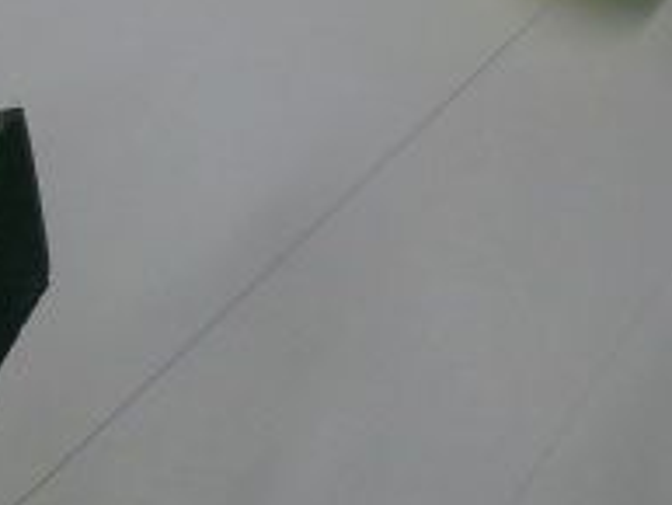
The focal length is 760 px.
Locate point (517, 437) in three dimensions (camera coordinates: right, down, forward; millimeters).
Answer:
(49, 50, 210)

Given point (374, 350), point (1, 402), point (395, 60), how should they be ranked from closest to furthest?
point (1, 402) → point (374, 350) → point (395, 60)

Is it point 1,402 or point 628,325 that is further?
point 628,325

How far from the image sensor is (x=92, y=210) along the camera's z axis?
22.2 cm

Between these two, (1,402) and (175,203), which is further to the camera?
(175,203)

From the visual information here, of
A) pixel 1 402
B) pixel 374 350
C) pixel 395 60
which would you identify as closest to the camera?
pixel 1 402

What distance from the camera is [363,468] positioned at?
0.199 meters

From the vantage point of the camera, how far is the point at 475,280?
232 mm

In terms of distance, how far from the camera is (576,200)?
253mm

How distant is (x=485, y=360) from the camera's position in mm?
219

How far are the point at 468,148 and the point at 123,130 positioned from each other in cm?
11.4

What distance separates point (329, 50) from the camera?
268 mm

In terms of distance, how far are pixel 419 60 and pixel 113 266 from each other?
133mm

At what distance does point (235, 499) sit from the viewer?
0.190 metres

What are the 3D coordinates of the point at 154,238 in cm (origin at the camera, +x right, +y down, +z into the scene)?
(-5.3, -0.4, 22.1)

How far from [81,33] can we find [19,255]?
0.188 meters

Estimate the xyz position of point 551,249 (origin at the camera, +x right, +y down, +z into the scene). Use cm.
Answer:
(6.8, -0.1, 24.2)

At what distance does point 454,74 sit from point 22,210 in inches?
8.15

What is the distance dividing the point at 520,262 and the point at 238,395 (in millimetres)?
97

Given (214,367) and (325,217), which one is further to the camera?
(325,217)

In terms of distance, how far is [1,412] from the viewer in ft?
0.626

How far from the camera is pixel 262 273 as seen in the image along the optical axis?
0.221 metres
